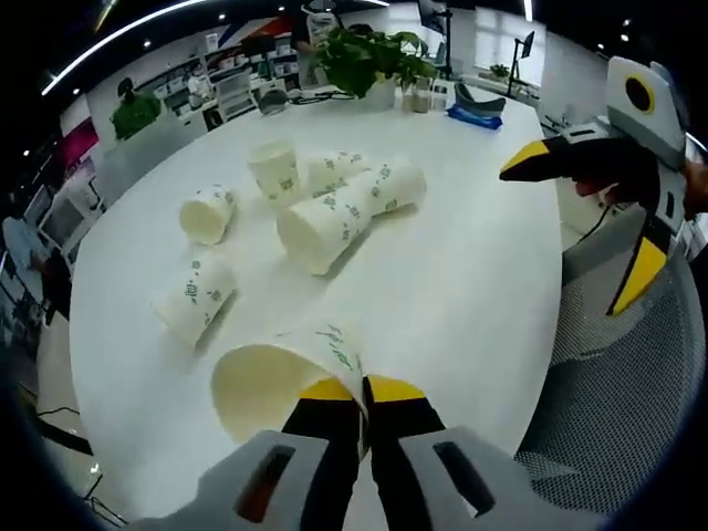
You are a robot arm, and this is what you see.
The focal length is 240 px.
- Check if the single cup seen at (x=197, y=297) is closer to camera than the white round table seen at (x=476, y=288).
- Yep.
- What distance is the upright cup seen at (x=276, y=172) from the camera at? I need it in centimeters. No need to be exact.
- 27 centimeters.
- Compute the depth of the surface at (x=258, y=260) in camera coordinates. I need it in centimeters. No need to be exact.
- 26 centimeters.
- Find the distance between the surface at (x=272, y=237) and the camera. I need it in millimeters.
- 282 millimeters.
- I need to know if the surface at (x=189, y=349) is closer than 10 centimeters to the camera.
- Nope.
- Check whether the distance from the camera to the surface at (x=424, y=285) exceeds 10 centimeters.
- Yep.
